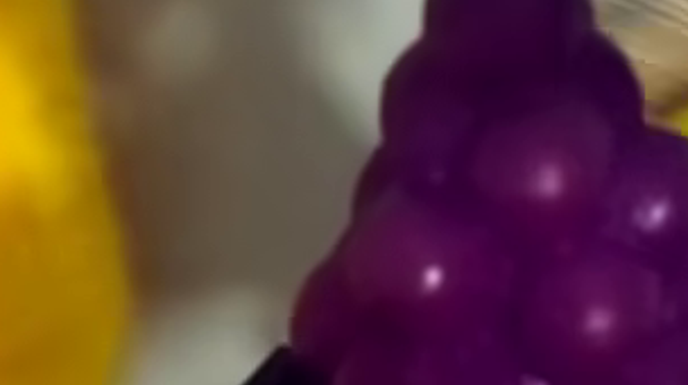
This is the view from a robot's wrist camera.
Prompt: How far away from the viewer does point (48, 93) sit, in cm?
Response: about 35.2 cm

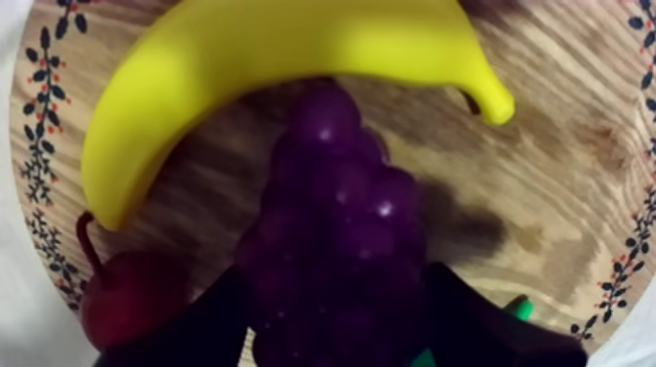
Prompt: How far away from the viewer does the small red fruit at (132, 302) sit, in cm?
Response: about 12.3 cm

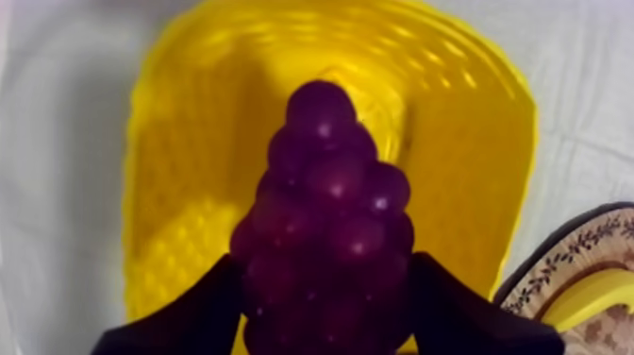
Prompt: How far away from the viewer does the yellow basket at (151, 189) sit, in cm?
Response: about 17.8 cm

